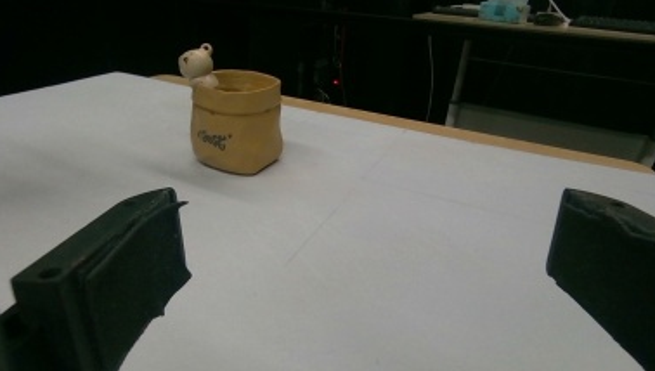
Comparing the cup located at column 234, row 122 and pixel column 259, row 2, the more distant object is pixel column 259, row 2.
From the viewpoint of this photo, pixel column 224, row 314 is 20.1cm away.
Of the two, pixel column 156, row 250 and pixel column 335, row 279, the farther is pixel column 335, row 279.
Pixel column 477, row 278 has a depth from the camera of 23.4cm.
